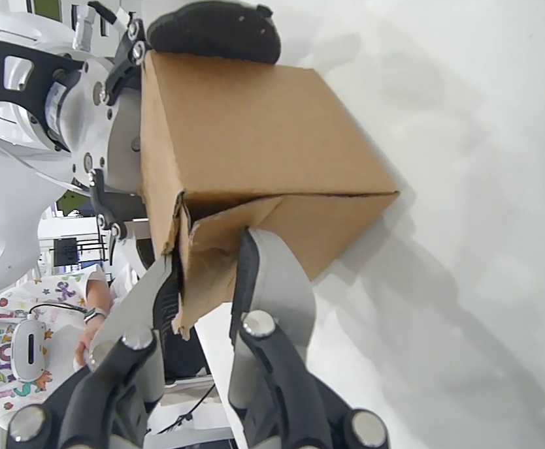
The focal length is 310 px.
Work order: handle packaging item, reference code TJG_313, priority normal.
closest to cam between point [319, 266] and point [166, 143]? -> Point [166, 143] is nearer.
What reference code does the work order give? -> TJG_313
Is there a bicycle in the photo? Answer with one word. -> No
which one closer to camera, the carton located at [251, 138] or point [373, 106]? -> It's the carton located at [251, 138].
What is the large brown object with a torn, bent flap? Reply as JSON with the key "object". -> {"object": "cardboard box"}
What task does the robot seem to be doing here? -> Opening or closing a box flap
